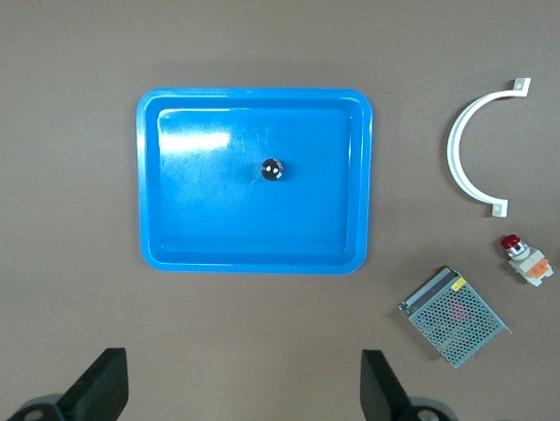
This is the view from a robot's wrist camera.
[request] What's the blue tray at pixel (214,216)'s width?
A. 0.34 m B. 0.62 m
[reply] A. 0.34 m
